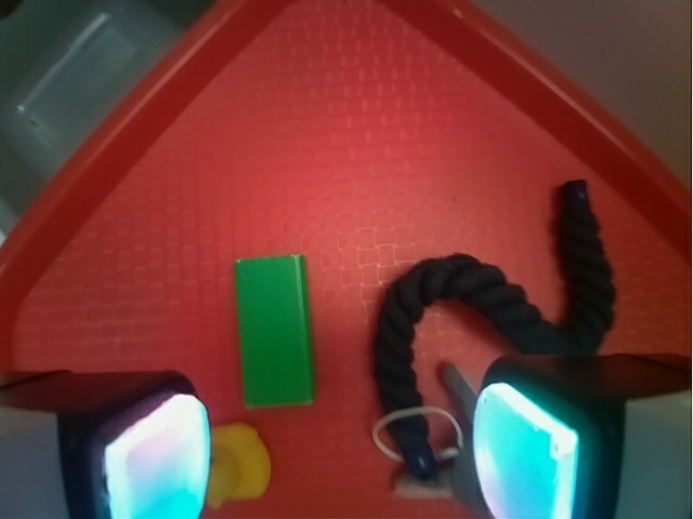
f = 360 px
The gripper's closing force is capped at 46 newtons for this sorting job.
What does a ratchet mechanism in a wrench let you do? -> It lets you keep turning a fastener in one direction without lifting the wrench off and resetting it.
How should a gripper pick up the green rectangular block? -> Close the fingers gently across its two long sides and lift it straight up.
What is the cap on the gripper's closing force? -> 46 newtons.
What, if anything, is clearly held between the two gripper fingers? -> Nothing.
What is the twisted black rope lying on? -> The textured red tray.
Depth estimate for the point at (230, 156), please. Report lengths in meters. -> 0.173 metres
